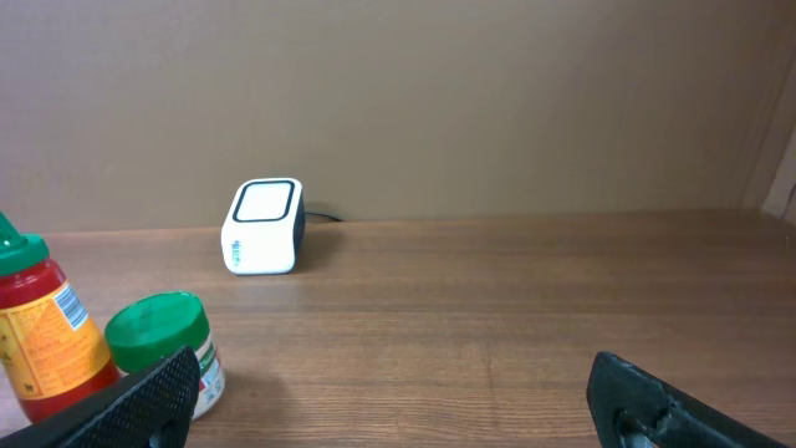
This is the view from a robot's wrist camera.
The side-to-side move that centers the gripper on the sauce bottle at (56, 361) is 0.233 m left.
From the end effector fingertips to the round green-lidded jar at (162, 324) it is 0.259 m.
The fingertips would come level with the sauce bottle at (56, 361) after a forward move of 0.137 m.
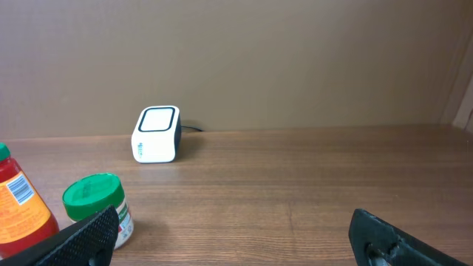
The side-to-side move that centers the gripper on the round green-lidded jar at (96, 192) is 0.168 m left.
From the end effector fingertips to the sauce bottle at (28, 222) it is 0.306 m.
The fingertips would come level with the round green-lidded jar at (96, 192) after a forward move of 0.159 m.
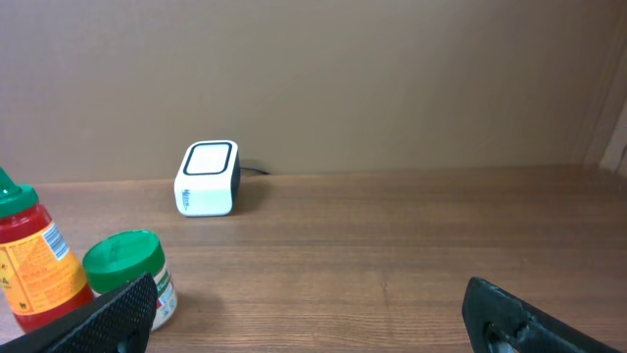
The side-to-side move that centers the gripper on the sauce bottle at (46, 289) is 0.233 m left.
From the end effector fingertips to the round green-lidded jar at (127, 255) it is 0.259 m.
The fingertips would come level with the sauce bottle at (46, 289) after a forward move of 0.136 m.
